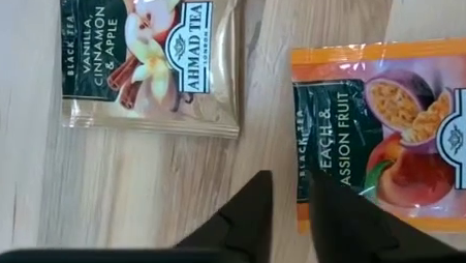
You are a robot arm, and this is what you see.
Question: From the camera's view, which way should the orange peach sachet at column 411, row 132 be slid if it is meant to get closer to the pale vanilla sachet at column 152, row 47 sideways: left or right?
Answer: Left

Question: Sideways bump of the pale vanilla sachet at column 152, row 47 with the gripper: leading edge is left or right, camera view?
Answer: Left

